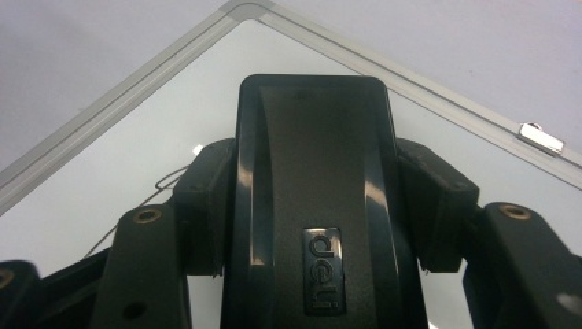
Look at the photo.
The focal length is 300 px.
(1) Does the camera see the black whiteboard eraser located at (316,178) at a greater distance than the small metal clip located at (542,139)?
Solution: No.
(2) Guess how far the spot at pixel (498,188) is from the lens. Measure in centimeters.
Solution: Roughly 13.9cm.
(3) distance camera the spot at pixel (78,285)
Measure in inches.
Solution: Roughly 2.5in.
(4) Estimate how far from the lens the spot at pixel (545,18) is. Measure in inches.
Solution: Roughly 7.9in.
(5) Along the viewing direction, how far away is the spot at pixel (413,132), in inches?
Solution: Roughly 5.9in.
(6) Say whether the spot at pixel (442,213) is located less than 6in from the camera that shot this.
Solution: Yes.
